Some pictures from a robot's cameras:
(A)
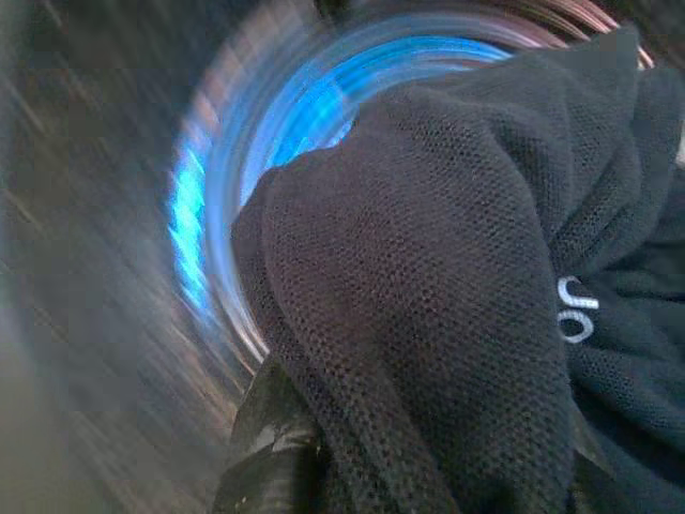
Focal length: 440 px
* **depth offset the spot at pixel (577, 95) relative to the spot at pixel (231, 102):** -38.6 cm.
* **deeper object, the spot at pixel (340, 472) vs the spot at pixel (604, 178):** The spot at pixel (604, 178).
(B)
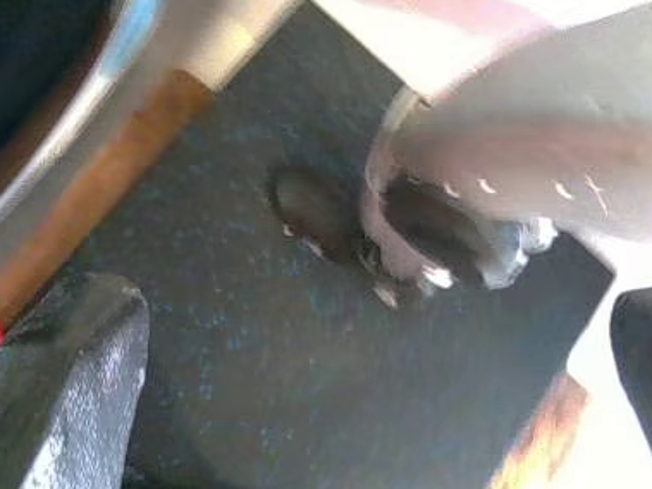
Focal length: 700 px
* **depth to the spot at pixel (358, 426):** 72.1 cm.
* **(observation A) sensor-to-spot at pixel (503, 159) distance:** 6.5 cm.
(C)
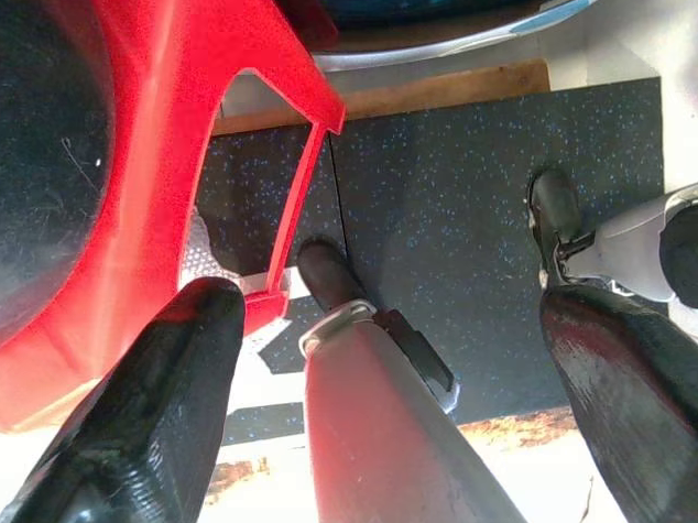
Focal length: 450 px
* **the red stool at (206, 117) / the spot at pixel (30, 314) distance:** 13.4 cm.
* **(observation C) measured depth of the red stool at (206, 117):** 24.9 cm.
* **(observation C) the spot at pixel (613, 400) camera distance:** 7.5 cm.
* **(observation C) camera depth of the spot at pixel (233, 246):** 65.5 cm.
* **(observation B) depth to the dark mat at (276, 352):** 70.4 cm.
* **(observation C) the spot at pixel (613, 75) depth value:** 75.3 cm.
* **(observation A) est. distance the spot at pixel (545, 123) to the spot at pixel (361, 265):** 4.5 cm.
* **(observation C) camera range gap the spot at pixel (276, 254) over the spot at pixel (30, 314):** 34.9 cm.
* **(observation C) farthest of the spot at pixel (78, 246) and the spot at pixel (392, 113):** The spot at pixel (392, 113).
